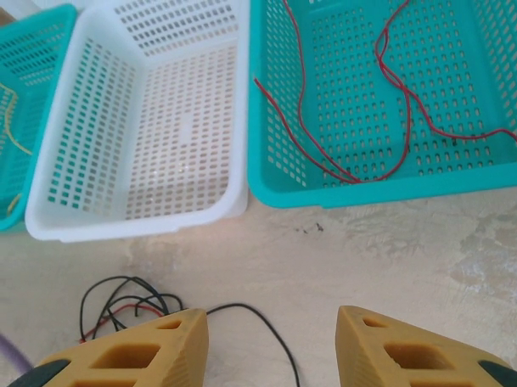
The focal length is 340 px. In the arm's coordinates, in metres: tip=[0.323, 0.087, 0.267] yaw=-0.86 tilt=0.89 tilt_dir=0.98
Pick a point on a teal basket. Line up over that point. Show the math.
Teal basket: at (469, 54)
Going straight down, the gripper lands at: (358, 331)
Error right in the picture ≈ 0.146 m
Error up in the picture ≈ 0.280 m
Picture right, in the arm's axes = (cos(yaw), sin(yaw)) = (cos(-0.86), sin(-0.86)) = (0.652, -0.758)
Picture up, in the arm's axes = (-sin(yaw), cos(yaw)) = (0.758, 0.652)
Move = error right × picture right + error up × picture up = 0.146 × (0.652, -0.758) + 0.280 × (0.758, 0.652) = (0.307, 0.072) m
Goal = tip + move = (0.323, 0.087) + (0.307, 0.072) = (0.630, 0.159) m
Length of the move = √(0.307² + 0.072²) = 0.315 m
Lined up before the move (within 0.02 m)? 0.315 ≥ 0.02, so no
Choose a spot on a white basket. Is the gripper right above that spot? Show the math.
White basket: at (144, 150)
Going straight down, the gripper lands at: (358, 331)
Error right in the picture ≈ -0.275 m
Error up in the picture ≈ 0.242 m
Picture right, in the arm's axes = (cos(yaw), sin(yaw)) = (cos(-0.86), sin(-0.86)) = (0.652, -0.758)
Picture up, in the arm's axes = (-sin(yaw), cos(yaw)) = (0.758, 0.652)
Move = error right × picture right + error up × picture up = -0.275 × (0.652, -0.758) + 0.242 × (0.758, 0.652) = (0.004, 0.366) m
Goal = tip + move = (0.323, 0.087) + (0.004, 0.366) = (0.327, 0.453) m
Length of the move = √(0.004² + 0.366²) = 0.366 m
Lined up (within 0.02 m)? 0.366 ≥ 0.02, so no
